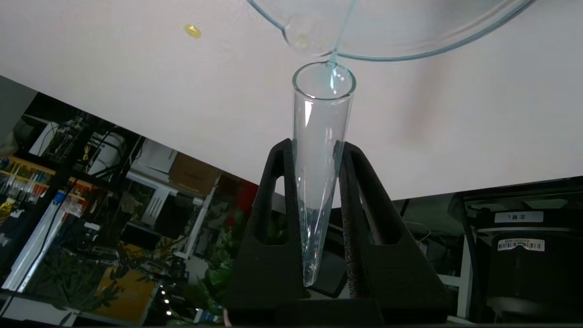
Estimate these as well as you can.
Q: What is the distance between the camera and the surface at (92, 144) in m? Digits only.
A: 2.43
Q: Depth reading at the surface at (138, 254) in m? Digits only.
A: 2.51
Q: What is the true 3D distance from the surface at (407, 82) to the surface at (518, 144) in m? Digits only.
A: 0.09
